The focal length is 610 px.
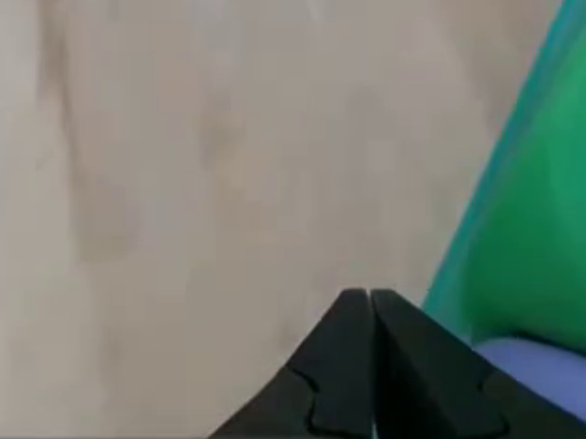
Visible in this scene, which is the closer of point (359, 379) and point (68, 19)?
point (359, 379)

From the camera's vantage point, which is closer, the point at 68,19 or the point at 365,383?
the point at 365,383

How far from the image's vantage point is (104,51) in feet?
0.642

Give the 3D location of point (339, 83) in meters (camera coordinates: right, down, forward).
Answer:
(0.014, -0.041, 0.179)

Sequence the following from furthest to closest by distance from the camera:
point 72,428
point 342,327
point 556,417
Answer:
1. point 72,428
2. point 342,327
3. point 556,417

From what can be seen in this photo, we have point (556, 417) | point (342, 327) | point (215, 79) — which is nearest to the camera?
point (556, 417)

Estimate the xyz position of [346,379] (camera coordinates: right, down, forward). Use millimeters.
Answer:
(6, 19, 70)

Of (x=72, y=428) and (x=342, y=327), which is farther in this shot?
(x=72, y=428)

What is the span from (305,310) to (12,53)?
131 mm

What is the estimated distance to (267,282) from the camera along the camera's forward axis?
0.546ft

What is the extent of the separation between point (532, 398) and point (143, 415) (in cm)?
12.2

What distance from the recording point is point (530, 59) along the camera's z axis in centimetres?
17.2

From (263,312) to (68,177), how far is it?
7.4 cm

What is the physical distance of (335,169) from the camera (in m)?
0.172

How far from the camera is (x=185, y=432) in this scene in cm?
15.9

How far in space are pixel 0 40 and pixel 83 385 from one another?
119 mm

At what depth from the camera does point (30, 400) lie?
168mm

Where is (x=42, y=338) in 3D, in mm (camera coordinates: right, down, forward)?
(-71, 34, 172)

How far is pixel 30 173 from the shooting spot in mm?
188

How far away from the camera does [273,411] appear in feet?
0.205

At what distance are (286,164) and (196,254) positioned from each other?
3.6cm

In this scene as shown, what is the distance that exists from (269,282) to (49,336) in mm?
64

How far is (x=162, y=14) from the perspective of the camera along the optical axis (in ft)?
0.643
